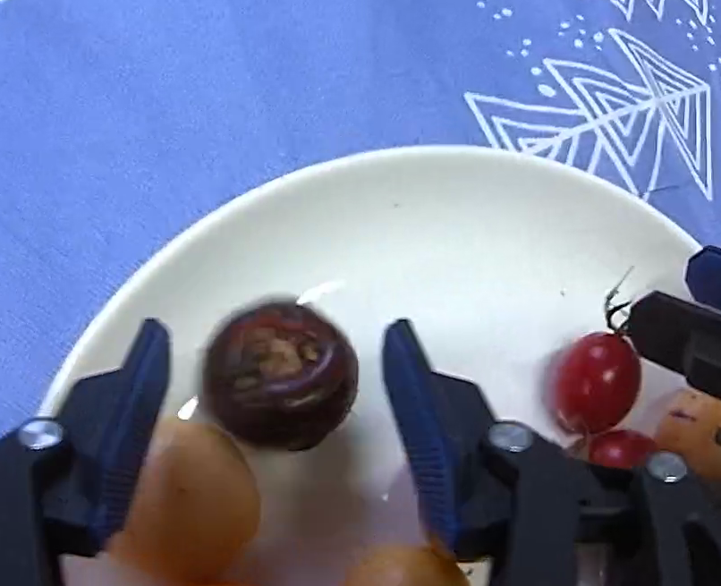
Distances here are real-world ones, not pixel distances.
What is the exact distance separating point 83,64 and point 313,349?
16.7 centimetres

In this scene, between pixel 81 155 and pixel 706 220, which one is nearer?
pixel 81 155

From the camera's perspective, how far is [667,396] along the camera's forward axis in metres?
0.178

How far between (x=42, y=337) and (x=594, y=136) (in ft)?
0.781

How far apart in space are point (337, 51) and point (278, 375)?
15.5cm

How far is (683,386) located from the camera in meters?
0.180

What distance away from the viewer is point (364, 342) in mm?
172

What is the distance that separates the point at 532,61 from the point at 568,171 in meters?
0.098

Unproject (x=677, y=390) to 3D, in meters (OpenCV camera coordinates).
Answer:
(0.119, 0.041, 0.179)

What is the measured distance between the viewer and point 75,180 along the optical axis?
0.185m

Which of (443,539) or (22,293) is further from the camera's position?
(22,293)

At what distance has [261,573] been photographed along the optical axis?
142 mm

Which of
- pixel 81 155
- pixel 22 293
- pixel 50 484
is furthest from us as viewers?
pixel 81 155

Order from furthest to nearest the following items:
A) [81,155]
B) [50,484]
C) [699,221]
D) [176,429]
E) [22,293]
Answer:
[699,221] → [81,155] → [22,293] → [176,429] → [50,484]

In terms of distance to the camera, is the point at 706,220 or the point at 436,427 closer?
the point at 436,427

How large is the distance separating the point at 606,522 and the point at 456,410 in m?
0.033

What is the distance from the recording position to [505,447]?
81mm

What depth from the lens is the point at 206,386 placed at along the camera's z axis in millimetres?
147

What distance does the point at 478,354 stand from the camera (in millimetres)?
178

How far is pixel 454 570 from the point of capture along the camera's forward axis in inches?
4.95

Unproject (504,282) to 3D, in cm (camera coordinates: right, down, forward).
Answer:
(5.0, -0.2, 18.4)

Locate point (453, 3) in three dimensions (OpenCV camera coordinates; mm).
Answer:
(53, -146, 254)
